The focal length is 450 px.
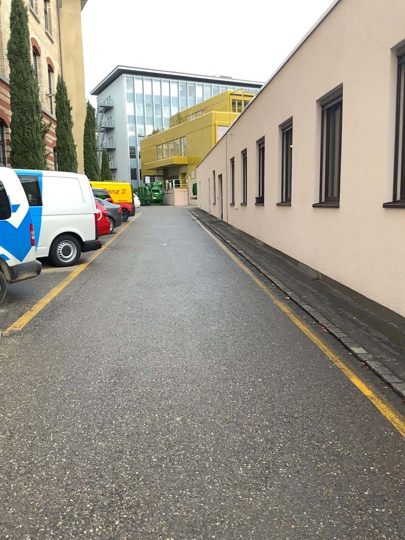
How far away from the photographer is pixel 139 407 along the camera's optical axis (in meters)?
3.20

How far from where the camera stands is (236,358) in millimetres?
4094

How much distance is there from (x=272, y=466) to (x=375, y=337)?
257 cm

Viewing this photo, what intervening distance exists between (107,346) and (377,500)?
2788 mm

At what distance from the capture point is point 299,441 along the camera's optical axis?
111 inches

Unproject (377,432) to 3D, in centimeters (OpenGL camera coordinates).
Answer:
(115, -110, -293)

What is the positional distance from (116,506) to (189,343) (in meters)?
2.27

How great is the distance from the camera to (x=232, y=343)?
4.44 metres

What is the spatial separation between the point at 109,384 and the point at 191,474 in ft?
4.28

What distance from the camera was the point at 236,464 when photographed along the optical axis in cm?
256

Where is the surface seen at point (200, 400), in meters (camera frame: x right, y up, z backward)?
(-0.01, -1.01, -3.31)

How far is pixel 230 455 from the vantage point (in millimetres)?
2643

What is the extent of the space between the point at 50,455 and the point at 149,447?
1.89 feet

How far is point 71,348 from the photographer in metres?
4.30

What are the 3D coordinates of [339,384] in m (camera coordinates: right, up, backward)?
(1.12, -0.97, -3.65)

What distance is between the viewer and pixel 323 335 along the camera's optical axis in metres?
4.82

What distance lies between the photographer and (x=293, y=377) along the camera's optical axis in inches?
147

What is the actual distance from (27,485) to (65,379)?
1.29m
